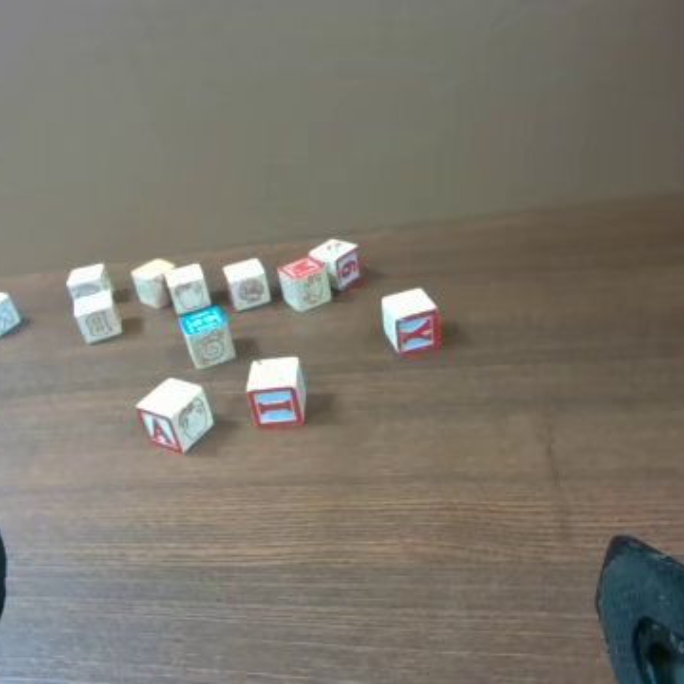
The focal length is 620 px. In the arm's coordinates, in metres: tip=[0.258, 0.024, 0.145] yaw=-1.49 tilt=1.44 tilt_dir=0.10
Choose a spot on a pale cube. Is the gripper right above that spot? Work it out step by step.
Pale cube: pixel (246, 272)
Where the gripper would land: below the image
Offset right in the image ≈ -0.068 m
Offset up in the image ≈ 0.389 m
Image right, in the arm's axes = (cos(yaw), sin(yaw)) = (cos(-1.49), sin(-1.49)) = (0.081, -0.997)
Image up, in the arm's axes = (-sin(yaw), cos(yaw)) = (0.997, 0.081)
Move = offset right × image right + offset up × image up = -0.068 × (0.081, -0.997) + 0.389 × (0.997, 0.081) = (0.382, 0.099) m
Target = tip + move = (0.258, 0.024) + (0.382, 0.099) = (0.640, 0.123) m
Length of the move = √(0.382² + 0.099²) = 0.395 m
Lined up (within 0.02 m)? 0.395 ≥ 0.02, so no
